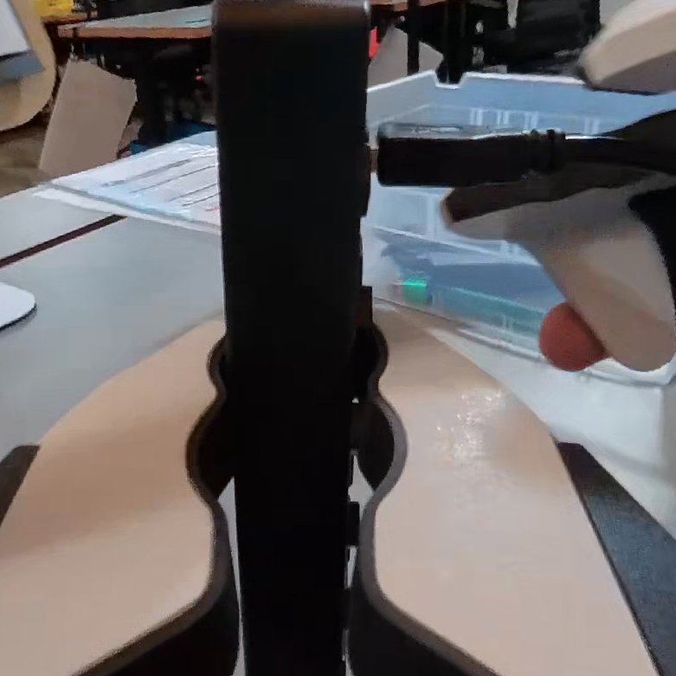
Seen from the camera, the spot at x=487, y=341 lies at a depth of 39.9 cm.
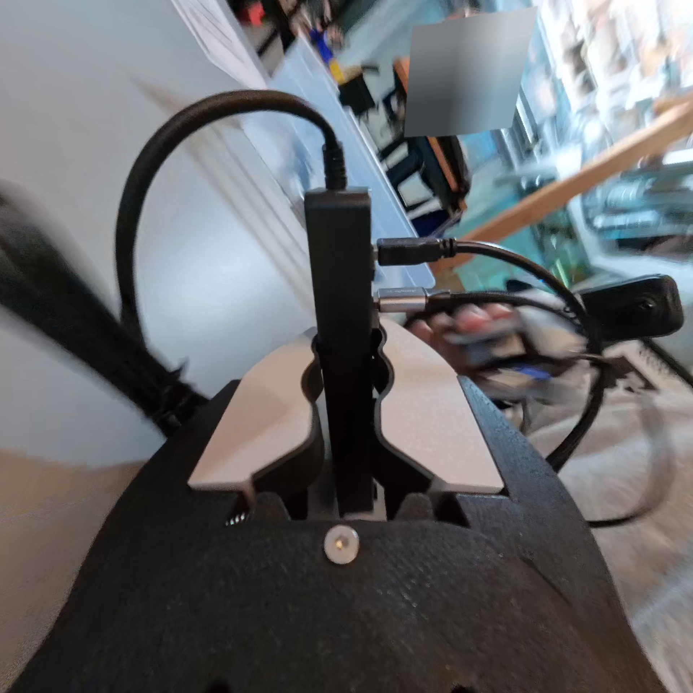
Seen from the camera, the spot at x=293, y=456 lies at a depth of 6.9 cm.
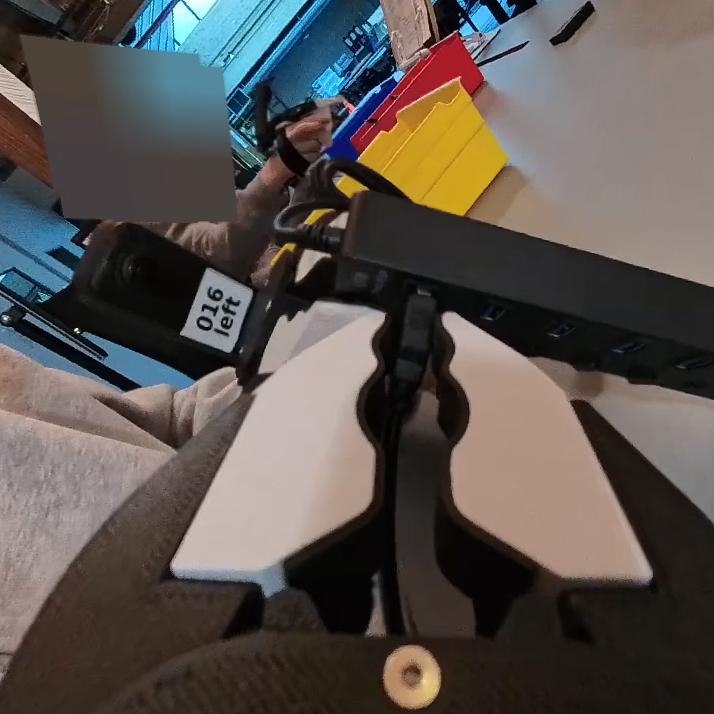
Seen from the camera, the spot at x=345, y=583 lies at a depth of 7.4 cm.
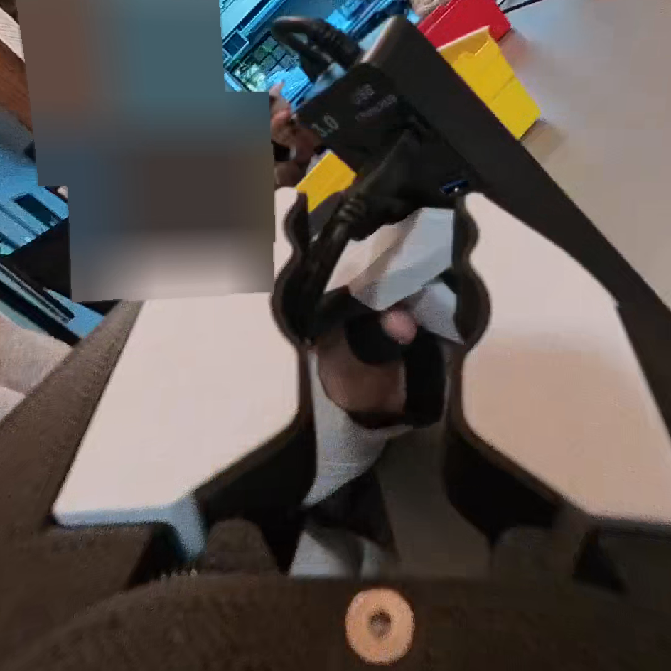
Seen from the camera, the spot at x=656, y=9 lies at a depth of 47.9 cm.
